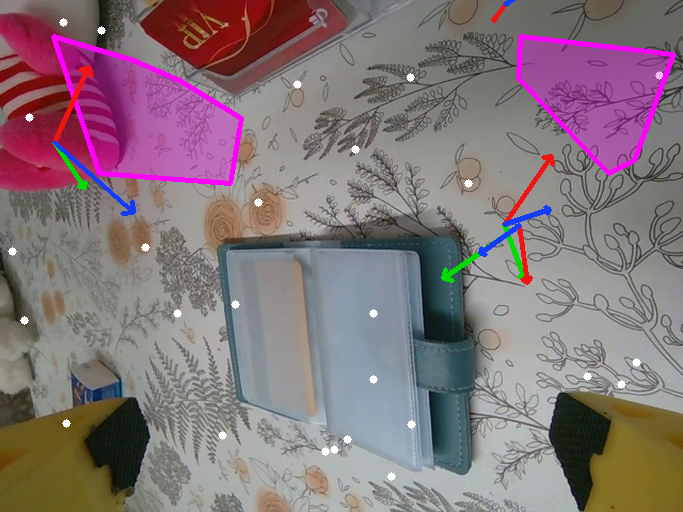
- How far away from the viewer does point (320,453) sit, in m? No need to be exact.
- About 0.24 m.
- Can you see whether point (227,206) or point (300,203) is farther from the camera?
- Point (227,206).
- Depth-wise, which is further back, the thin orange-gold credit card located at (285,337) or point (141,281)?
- Point (141,281).
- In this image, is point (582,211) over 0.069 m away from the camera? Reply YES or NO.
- YES.
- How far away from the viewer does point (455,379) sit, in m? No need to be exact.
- About 0.16 m.
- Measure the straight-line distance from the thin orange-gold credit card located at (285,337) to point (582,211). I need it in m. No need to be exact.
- About 0.15 m.
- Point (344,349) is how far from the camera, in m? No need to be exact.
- About 0.20 m.
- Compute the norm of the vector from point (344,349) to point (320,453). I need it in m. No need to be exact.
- About 0.08 m.
